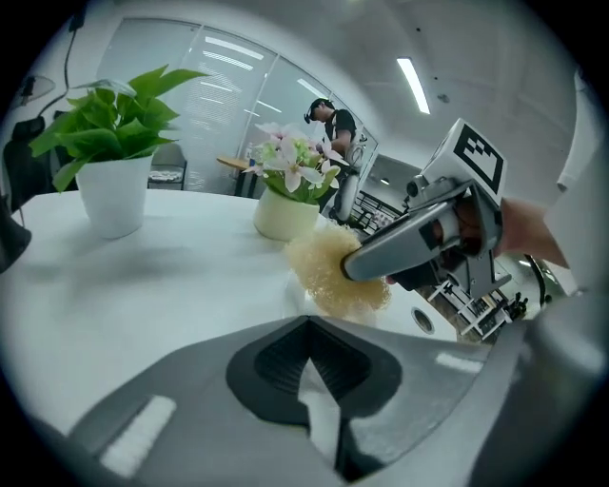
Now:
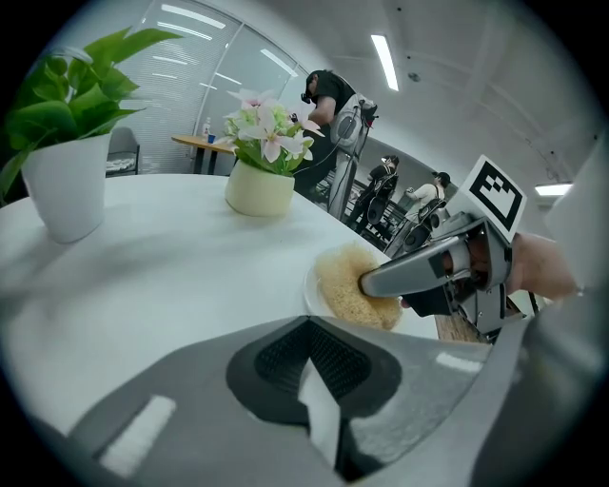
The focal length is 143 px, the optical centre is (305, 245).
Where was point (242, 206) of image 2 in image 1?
[267, 230]
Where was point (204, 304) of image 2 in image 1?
[209, 317]
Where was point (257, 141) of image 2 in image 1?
[279, 172]
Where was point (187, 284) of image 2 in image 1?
[200, 296]
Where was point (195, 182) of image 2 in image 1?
[228, 203]
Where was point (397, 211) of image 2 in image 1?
hidden
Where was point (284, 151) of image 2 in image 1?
[306, 181]
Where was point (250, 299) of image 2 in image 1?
[253, 320]
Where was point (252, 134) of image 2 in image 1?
[274, 166]
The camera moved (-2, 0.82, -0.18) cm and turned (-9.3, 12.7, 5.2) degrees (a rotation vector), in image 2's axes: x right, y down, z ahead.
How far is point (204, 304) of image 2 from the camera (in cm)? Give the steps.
In image 1: (209, 317)
Lens distortion: too large to triangulate
Estimated depth: about 9.3 cm
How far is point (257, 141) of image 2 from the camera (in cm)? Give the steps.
In image 1: (279, 172)
Lens distortion: too large to triangulate
Estimated depth: about 16.0 cm
